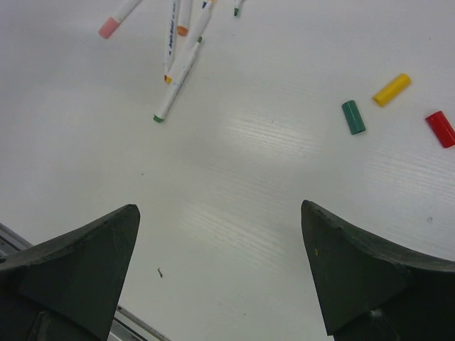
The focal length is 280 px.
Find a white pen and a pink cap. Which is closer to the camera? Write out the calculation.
White pen: at (192, 55), depth ≈ 32.1 cm
Pink cap: at (111, 25), depth ≈ 38.5 cm
Depths: 32.1 < 38.5
Closer: white pen
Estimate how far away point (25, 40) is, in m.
0.47
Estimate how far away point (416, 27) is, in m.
0.24
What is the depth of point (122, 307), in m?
0.36
